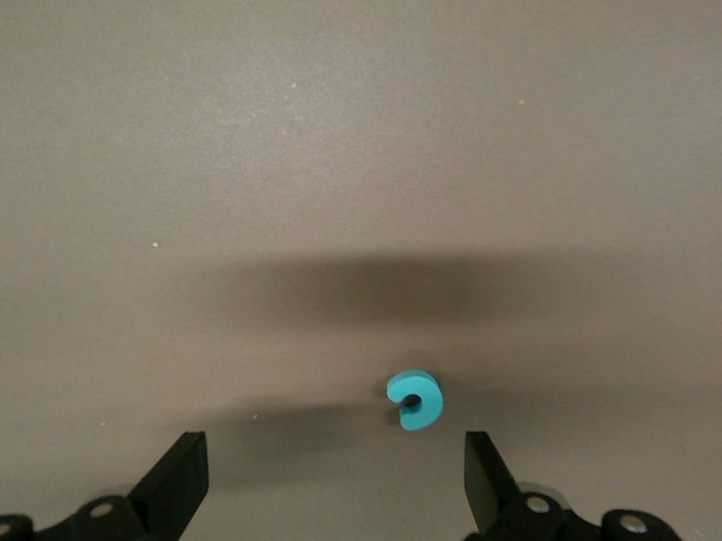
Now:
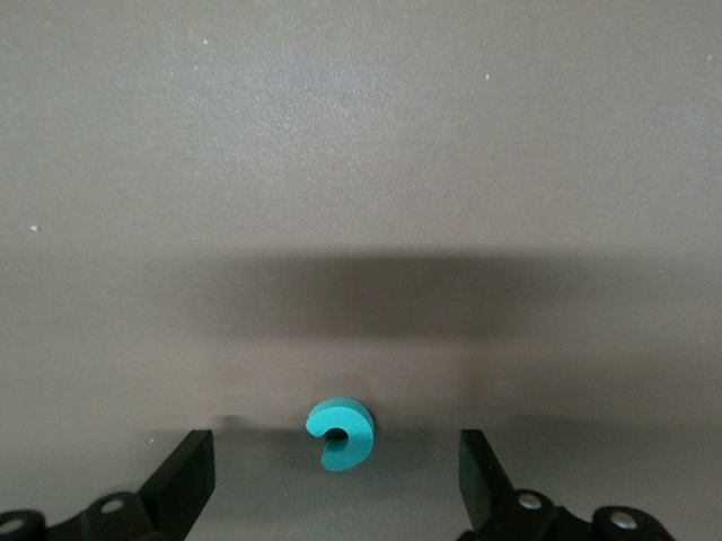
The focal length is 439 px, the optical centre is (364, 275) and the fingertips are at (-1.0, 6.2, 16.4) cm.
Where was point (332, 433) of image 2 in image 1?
[409, 398]
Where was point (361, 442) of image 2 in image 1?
[433, 405]
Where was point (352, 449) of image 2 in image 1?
[425, 410]
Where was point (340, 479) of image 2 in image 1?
[414, 438]
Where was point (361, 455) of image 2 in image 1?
[433, 416]
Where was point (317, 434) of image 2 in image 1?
[397, 400]
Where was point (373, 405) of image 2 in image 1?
[439, 374]
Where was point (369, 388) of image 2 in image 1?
[434, 360]
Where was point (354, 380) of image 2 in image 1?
[422, 354]
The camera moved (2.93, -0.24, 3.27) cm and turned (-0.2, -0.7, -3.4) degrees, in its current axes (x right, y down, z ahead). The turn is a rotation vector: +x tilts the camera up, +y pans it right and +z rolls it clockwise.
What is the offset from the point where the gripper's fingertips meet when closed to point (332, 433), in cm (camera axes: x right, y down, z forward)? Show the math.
Same point in image 1: (409, 398)
Lens distortion: small
Without the rotation = (409, 398) rotated by (0.2, 0.7, 3.4) degrees = (407, 399)
Disparity in x = 407 - 332 = 75 px
Pixels from centre = 407 - 364 = 43 px
Depth = (focal length * move right - pixels from centre * move ahead) / disparity = (439 * 2.93 - 43 * 3.27) / 75 = (1286.27 - 140.61) / 75 = 1145.66 / 75 = 15.3 cm
Right of the camera = (x - centre x) * depth / focal length = (332 - 364) * 15.3 / 439 = -1.1 cm
Down from the camera = (y - centre y) * depth / focal length = (433 - 275) * 15.3 / 439 = 5.5 cm
From the fingertips = (right, down, depth) - fingertips = (-1.1, 5.5, 15.3) - (-1.0, 6.2, 16.4) = (-0.1, -0.7, -1.1) cm
Is that point where the fingertips would close? yes
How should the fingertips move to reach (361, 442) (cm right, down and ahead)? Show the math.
Same point in image 1: (433, 405)
Lens distortion: small
Without the rotation = (433, 405) rotated by (0.2, 0.7, 3.4) degrees = (431, 408)
Disparity in x = 431 - 361 = 70 px
Pixels from centre = 431 - 364 = 67 px
Depth = (focal length * move right - pixels from centre * move ahead) / disparity = (439 * 2.93 - 67 * 3.27) / 70 = (1286.27 - 219.09) / 70 = 1067.18 / 70 = 15.2 cm
Right of the camera = (x - centre x) * depth / focal length = (361 - 364) * 15.2 / 439 = -0.1 cm
Down from the camera = (y - centre y) * depth / focal length = (442 - 275) * 15.2 / 439 = 5.8 cm
From the fingertips = (right, down, depth) - fingertips = (-0.1, 5.8, 15.2) - (-1.0, 6.2, 16.4) = (0.9, -0.4, -1.2) cm
Is that point where the fingertips would close? yes
